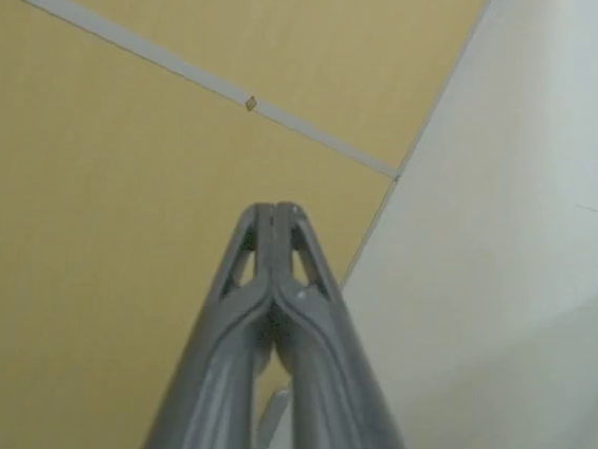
Check the photo: how much farther is the spot at pixel (550,64) than the spot at pixel (87,312)? A rough figure will do. -> Approx. 307 mm
What's the 3D distance the spot at pixel (39,306) to the spot at pixel (388,315)? A rough figure will do. -> Approx. 710 mm
What depth does the camera see the spot at pixel (347,109) at? A rough figure will do. -> Approx. 872 mm
Can you tell me which is farther away, the spot at pixel (388,315) or the spot at pixel (39,306)? -> The spot at pixel (388,315)
What's the depth to the spot at pixel (405,303)? A rough figure will do. -> Approx. 1098 mm
